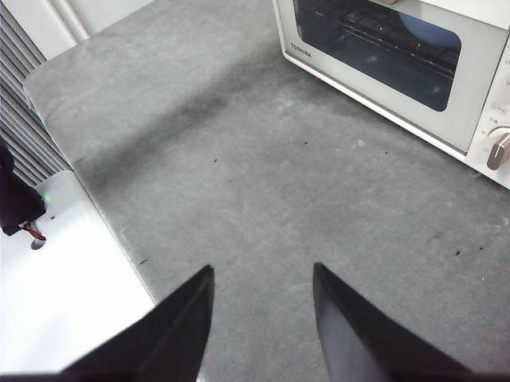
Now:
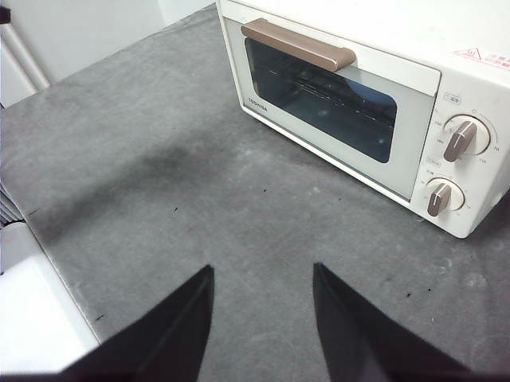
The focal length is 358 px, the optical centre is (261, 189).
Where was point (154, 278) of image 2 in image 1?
[194, 226]
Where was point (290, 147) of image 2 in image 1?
[334, 97]
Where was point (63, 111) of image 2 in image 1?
[104, 61]
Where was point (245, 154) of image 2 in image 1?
[286, 105]
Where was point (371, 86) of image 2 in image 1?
[432, 21]
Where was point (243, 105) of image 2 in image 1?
[285, 52]
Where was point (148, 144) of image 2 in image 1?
[187, 95]
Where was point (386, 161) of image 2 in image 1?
[443, 109]
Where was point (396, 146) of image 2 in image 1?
[456, 91]
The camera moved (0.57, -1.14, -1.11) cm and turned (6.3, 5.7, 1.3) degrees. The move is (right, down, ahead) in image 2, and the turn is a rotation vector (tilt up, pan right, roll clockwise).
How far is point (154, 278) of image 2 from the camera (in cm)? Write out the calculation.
In image 1: (194, 226)
Lens distortion: small
Without the rotation = (194, 226) rotated by (-6.3, -5.7, -1.3) degrees = (156, 270)
Disparity in y = 270 - 278 = -8 px, too small to triangulate
Depth ≈ 42.0 cm
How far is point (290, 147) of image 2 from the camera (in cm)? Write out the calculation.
In image 1: (334, 97)
Lens distortion: small
Without the rotation = (334, 97) rotated by (-6.3, -5.7, -1.3) degrees = (295, 138)
Disparity in y = 138 - 147 = -9 px, too small to triangulate
Depth ≈ 52.9 cm
